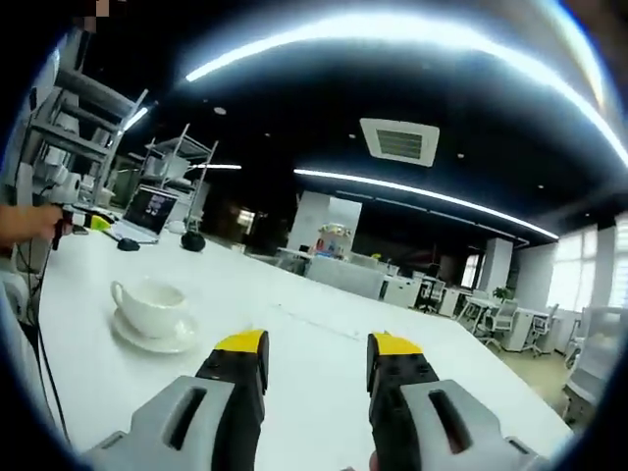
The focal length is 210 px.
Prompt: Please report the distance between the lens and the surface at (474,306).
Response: ~306.4 centimetres

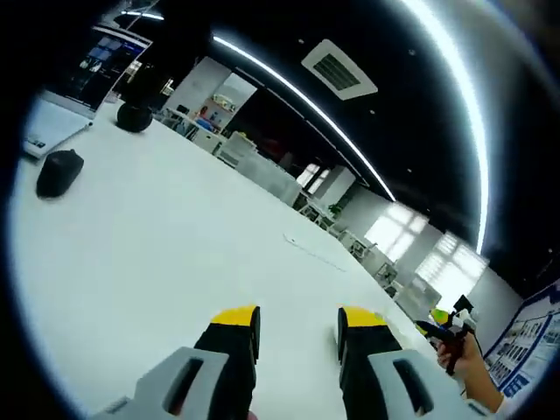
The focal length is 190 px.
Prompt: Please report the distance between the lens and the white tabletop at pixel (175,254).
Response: ~18.2 centimetres

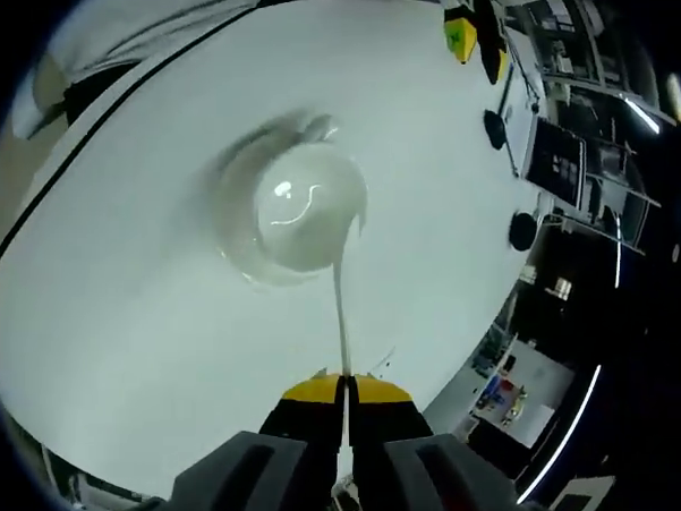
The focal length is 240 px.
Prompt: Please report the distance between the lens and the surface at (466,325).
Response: ~67.7 centimetres

